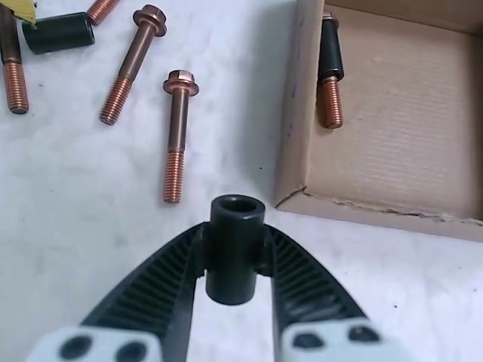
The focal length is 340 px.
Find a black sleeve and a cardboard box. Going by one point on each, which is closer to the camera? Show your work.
Black sleeve: at (235, 222), depth ≈ 11.5 cm
Cardboard box: at (415, 121), depth ≈ 21.8 cm
Compare the depths: 11.5 < 21.8
Closer to the camera: black sleeve
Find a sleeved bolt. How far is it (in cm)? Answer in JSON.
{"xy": [328, 72], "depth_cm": 20.2}
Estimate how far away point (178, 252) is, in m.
0.113
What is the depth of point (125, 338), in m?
0.074
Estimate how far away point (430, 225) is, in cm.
17.3
